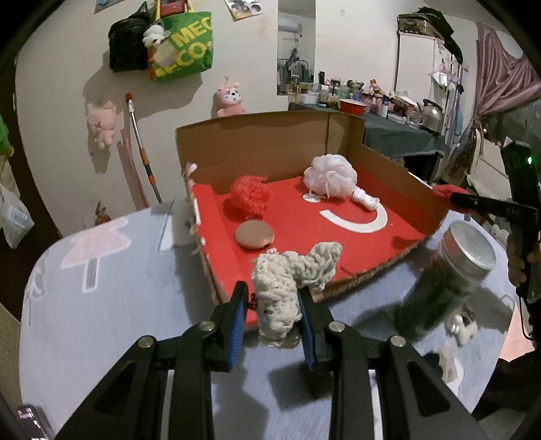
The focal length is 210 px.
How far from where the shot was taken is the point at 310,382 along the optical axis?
14.9cm

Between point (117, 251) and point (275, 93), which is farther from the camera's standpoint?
point (275, 93)

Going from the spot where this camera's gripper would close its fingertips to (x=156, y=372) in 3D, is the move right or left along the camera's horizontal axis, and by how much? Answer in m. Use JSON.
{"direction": "left", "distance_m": 0.041}

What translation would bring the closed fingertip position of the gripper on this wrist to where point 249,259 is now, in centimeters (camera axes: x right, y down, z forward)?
(-2.6, -0.5, 11.8)

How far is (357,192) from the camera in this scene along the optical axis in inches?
13.48

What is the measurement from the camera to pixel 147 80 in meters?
0.733

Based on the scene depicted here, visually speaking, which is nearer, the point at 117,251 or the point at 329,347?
the point at 329,347

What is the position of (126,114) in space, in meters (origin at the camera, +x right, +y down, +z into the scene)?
(-0.799, -0.664, 0.795)

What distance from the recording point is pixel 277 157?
363mm

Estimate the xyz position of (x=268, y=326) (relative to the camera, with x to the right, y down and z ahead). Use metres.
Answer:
(-0.001, 0.041, 0.086)

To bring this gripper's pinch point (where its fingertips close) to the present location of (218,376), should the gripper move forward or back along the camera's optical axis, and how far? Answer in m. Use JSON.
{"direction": "forward", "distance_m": 0.021}

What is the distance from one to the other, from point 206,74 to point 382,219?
1178 millimetres

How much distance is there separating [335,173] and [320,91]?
1.178m

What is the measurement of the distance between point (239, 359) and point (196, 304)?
77 millimetres

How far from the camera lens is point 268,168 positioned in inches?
14.59

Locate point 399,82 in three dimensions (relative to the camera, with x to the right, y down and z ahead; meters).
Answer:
(1.243, -1.482, 1.306)

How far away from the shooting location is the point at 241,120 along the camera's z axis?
11.51 inches

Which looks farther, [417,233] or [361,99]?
[361,99]

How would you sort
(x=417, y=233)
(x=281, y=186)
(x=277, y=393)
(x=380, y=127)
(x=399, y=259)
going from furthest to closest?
1. (x=380, y=127)
2. (x=281, y=186)
3. (x=417, y=233)
4. (x=399, y=259)
5. (x=277, y=393)

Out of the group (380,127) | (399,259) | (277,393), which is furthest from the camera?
(380,127)

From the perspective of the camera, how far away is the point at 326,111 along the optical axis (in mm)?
337

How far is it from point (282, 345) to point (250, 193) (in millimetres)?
227

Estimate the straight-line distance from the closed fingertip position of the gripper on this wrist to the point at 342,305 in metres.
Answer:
0.117

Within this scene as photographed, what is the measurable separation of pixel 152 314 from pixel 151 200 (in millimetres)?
1222

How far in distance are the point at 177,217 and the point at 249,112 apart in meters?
1.115

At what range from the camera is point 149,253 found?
0.839 ft

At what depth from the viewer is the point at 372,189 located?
376mm
